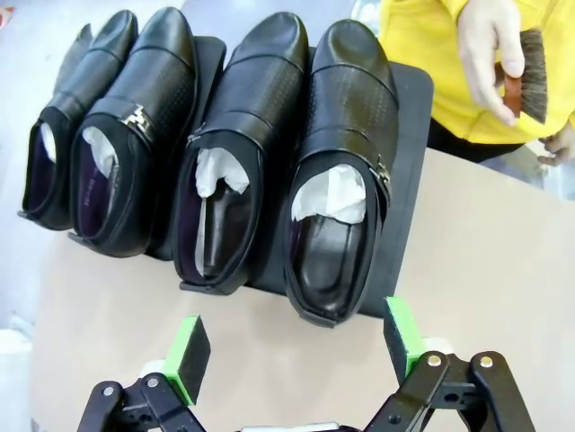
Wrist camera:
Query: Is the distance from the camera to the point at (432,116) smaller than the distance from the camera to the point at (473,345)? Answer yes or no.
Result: no
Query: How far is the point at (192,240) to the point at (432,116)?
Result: 46.1 cm
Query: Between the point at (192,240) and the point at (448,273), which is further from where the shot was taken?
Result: the point at (448,273)
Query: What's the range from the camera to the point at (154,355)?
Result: 36.8 cm
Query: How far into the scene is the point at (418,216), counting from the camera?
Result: 37.7 cm
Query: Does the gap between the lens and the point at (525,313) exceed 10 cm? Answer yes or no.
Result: yes
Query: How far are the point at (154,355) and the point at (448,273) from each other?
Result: 38.0 cm
